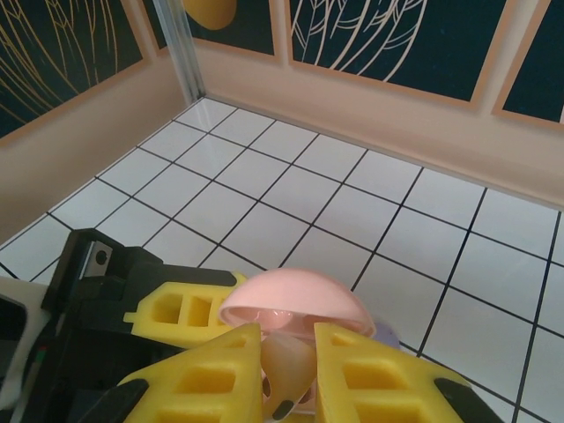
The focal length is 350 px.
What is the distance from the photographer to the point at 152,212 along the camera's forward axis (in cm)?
56.9

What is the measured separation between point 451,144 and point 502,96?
104 mm

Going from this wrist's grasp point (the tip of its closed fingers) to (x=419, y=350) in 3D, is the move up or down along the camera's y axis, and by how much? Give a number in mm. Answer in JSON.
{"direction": "down", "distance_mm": 119}

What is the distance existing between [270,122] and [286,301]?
641 millimetres

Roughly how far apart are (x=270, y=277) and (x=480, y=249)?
0.46 m

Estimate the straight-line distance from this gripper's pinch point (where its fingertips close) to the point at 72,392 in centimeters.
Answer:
8.2

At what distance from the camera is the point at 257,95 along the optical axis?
2.444 feet

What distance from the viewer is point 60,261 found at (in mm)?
139

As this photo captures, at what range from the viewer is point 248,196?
0.57 m

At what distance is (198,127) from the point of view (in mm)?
716

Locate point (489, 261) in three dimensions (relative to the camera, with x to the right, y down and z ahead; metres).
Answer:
(0.275, 0.061, 0.457)

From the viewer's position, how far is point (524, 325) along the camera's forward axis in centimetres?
39.8

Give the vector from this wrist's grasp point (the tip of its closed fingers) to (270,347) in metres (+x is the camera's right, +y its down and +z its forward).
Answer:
(-0.005, 0.000, -0.002)

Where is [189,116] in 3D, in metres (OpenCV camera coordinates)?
(-0.197, -0.211, 0.743)

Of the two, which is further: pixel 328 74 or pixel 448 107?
pixel 328 74

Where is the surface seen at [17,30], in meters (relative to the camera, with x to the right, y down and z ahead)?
(-0.399, -0.279, 0.521)

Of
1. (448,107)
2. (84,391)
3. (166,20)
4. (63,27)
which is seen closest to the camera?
(84,391)

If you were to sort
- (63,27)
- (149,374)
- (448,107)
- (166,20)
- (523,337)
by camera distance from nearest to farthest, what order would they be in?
(149,374)
(523,337)
(448,107)
(63,27)
(166,20)

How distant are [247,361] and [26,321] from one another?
10.4 cm

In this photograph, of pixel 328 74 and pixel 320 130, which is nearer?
pixel 328 74

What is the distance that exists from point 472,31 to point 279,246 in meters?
0.38

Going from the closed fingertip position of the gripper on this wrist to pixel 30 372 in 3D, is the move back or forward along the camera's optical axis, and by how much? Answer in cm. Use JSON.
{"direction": "forward", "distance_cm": 2.7}

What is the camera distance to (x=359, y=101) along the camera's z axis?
1.999 feet

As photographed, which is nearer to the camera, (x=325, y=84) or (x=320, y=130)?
(x=325, y=84)

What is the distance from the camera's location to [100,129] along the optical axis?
68.1 centimetres

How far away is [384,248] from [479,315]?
0.453ft

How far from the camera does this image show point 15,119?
0.56m
